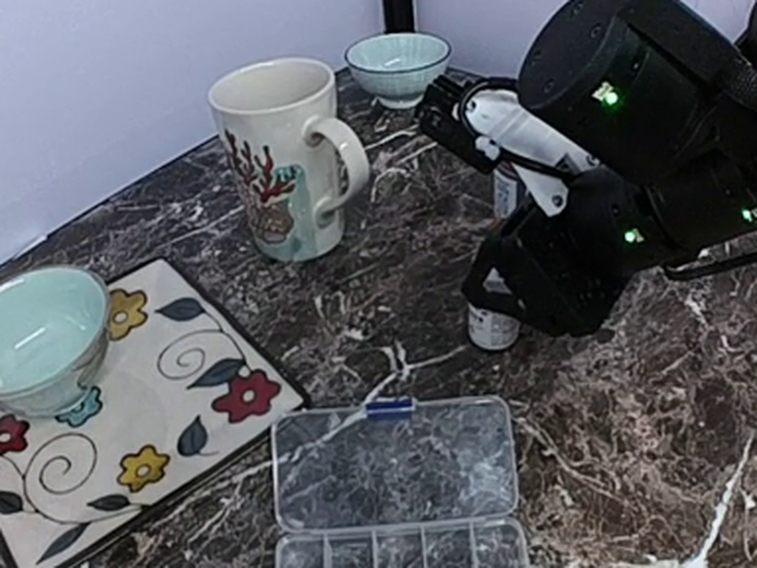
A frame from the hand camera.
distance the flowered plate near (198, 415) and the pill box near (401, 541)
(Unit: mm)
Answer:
Close to 152 millimetres.
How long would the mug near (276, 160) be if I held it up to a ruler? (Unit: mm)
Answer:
It comes to about 158 millimetres.
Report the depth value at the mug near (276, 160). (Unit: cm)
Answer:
Estimated at 46.4 centimetres.
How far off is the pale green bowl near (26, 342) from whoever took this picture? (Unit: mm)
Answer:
Maybe 420 millimetres.
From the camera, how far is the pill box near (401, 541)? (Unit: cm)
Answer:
The depth is 34.1 centimetres.
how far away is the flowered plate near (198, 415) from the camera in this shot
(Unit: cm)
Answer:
About 40.6 centimetres.
